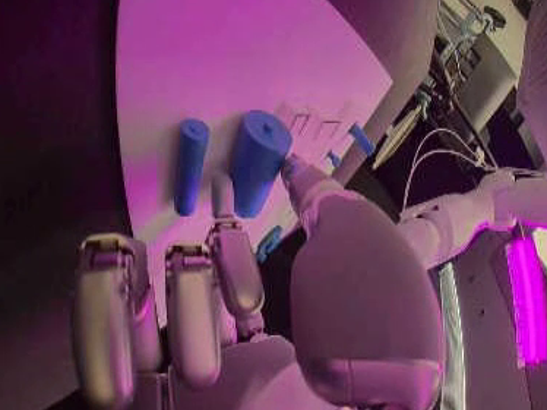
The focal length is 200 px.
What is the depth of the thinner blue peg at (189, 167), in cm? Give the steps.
True span: about 4.9 cm
Edges: (185, 216), (195, 118)
Apparent span = sqrt((195 - 185)^2 + (216 - 118)^2) = 99 px
Distance from the camera = focal length * true span / apparent span = 200 * 4.9 / 99 = 9.9 cm
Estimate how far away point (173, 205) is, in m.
0.128
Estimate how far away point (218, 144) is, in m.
0.121
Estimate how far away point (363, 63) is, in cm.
16.8
